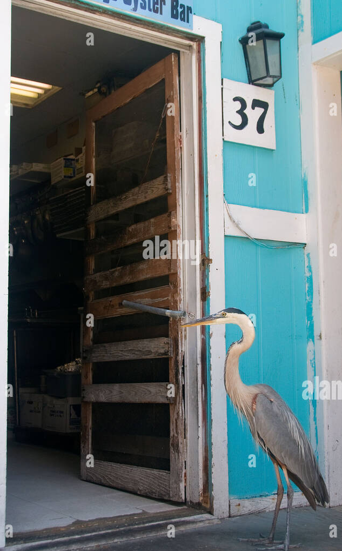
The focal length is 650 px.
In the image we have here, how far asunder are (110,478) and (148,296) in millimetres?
1357

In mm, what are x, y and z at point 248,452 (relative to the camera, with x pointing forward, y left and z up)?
(4010, -480, -1098)

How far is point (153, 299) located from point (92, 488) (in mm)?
1442

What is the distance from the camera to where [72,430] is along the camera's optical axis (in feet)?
20.8

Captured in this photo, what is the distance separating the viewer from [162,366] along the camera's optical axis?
4.25m

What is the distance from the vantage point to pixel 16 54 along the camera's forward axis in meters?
5.44

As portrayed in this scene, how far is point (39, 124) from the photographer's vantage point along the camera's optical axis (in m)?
7.28

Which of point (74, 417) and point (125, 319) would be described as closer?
point (125, 319)

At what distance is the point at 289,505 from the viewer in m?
3.33

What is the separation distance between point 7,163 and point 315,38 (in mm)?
2498

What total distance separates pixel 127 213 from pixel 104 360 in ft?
3.56

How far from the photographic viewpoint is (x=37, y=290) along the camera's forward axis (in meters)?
7.62

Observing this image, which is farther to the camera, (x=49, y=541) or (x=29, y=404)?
(x=29, y=404)

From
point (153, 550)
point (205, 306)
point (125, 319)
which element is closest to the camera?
point (153, 550)

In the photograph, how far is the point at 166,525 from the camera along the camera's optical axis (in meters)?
3.56

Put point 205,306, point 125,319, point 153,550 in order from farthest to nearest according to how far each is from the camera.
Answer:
point 125,319
point 205,306
point 153,550

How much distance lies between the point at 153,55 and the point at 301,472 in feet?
11.7

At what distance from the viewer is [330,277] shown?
4401mm

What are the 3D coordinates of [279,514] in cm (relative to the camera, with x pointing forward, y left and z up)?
(399, -67, -148)

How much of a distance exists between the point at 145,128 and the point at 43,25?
3.82 feet

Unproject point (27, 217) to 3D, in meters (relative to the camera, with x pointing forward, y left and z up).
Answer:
(7.63, 1.69, 0.69)

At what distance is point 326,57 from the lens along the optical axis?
14.4 ft
